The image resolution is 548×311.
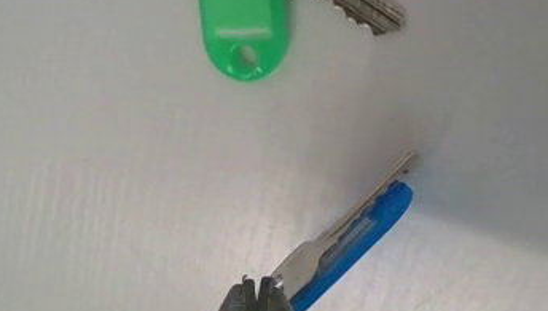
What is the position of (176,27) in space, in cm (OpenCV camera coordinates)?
(-2.6, -3.3, 18.6)

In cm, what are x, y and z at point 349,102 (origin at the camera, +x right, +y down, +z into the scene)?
(1.8, -1.3, 17.1)

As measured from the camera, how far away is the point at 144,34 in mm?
190

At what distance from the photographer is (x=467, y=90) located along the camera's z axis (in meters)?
0.158

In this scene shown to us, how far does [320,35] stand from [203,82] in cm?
3.6

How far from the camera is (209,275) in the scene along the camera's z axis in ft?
0.656

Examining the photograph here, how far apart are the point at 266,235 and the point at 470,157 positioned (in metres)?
0.059

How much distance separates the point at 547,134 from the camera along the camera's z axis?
0.504ft

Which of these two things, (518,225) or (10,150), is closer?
(518,225)

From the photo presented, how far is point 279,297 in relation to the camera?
0.128 metres

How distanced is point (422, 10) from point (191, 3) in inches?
2.36

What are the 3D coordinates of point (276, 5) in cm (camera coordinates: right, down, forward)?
(0.0, -3.5, 16.7)

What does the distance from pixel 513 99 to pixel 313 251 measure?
0.205ft

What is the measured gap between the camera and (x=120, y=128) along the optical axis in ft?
0.659

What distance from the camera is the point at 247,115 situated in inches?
7.20

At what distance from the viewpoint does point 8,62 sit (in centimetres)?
21.2

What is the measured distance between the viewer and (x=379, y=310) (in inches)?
7.07

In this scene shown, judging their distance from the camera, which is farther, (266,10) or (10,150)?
(10,150)

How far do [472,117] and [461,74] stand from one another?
0.033 feet

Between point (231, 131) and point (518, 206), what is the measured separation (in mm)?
75
